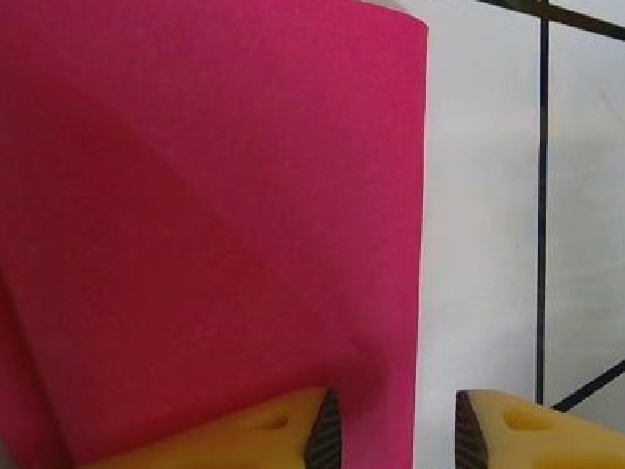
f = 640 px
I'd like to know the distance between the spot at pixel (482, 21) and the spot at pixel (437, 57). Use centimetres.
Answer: My estimate is 1.8 cm.
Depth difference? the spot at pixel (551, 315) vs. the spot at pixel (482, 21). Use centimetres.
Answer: 3.0 cm farther.
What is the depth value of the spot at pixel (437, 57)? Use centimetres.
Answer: 11.6 cm.
